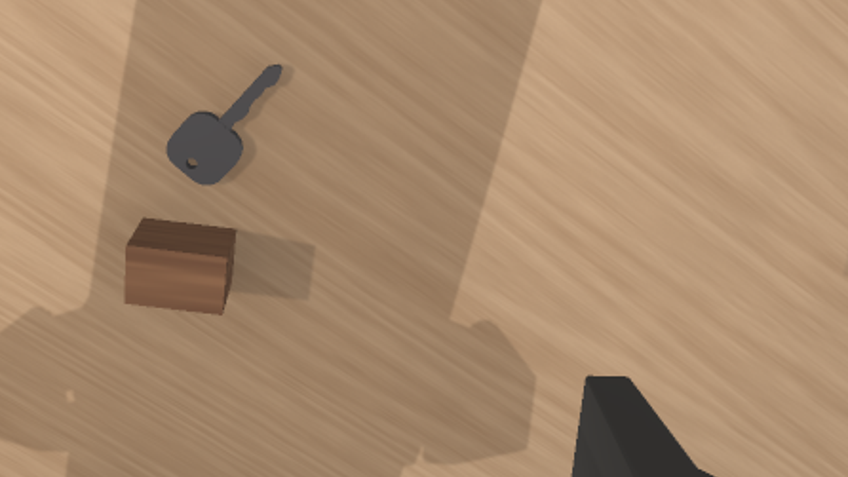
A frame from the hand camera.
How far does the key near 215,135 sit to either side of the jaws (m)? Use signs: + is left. 0.033
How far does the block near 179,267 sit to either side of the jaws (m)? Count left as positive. 0.044
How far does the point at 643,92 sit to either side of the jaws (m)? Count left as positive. -0.110
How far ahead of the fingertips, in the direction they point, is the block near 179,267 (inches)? 5.6
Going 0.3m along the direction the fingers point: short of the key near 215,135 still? No
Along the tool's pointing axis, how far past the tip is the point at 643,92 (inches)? 6.3
